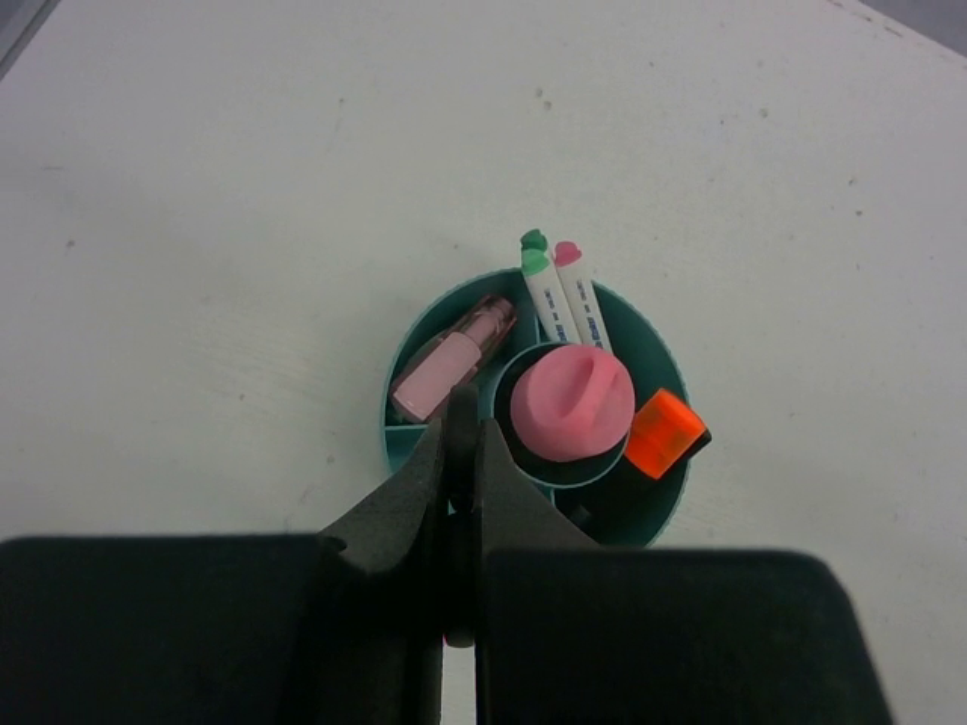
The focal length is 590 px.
- Which horizontal direction in the frame leads the orange-capped highlighter at (x=667, y=431) to the round teal organizer at (x=405, y=343)?
- left
- With an aperture of 2 centimetres, is the gripper too narrow for the thick pink-capped tube at (x=570, y=401)? (Y/N)
- Y
- is the round teal organizer at (x=405, y=343) left or right of the thick pink-capped tube at (x=570, y=401) in this picture?
- left
